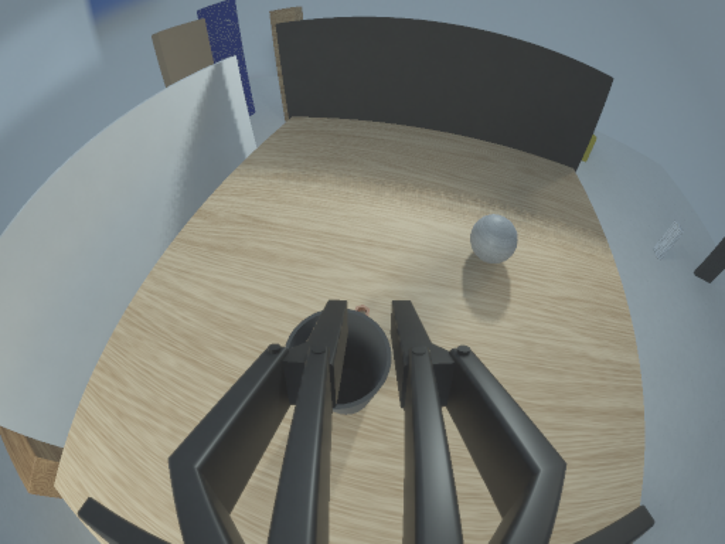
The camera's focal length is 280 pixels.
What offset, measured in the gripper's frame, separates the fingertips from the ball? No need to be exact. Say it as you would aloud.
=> right six inches, up one inch, forward eight inches
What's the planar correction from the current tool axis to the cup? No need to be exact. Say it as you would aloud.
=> left zero inches, down three inches
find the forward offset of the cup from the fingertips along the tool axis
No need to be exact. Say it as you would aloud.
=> four inches
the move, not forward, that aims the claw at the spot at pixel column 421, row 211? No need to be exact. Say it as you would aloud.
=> right three inches, up two inches
